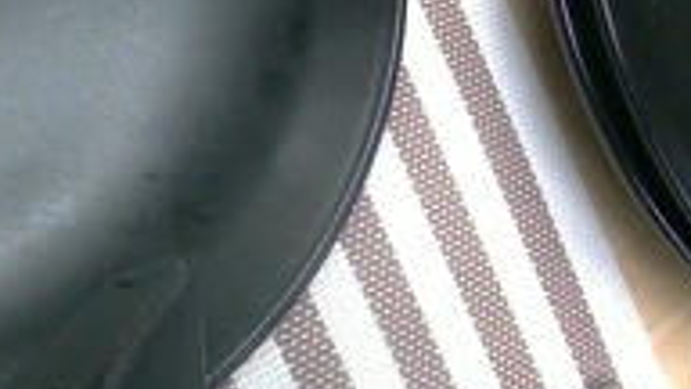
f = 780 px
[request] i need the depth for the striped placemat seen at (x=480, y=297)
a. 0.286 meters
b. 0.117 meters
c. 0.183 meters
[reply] c. 0.183 meters
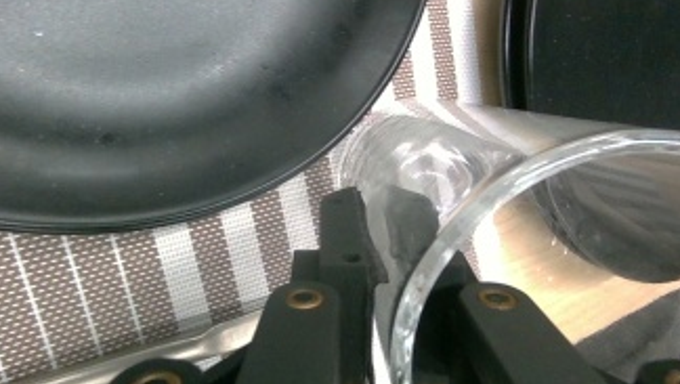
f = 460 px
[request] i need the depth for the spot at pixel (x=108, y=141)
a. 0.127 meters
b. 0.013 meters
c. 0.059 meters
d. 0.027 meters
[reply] a. 0.127 meters
